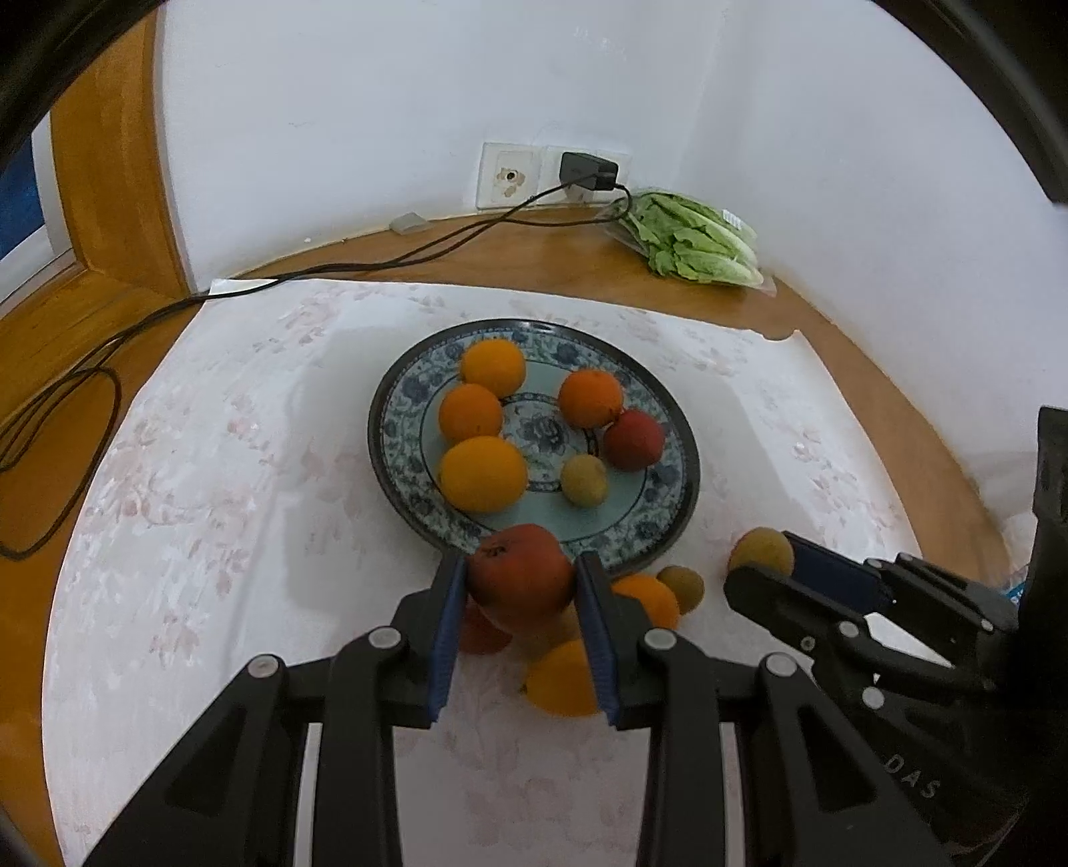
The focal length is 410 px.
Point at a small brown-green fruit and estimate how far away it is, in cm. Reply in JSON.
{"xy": [584, 477], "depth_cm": 18.6}
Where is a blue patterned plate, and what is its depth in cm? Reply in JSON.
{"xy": [647, 510], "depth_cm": 19.8}
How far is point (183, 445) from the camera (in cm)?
17.9
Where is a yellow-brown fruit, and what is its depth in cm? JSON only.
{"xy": [484, 471], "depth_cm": 16.7}
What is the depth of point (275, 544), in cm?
16.1
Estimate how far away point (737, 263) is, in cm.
39.7
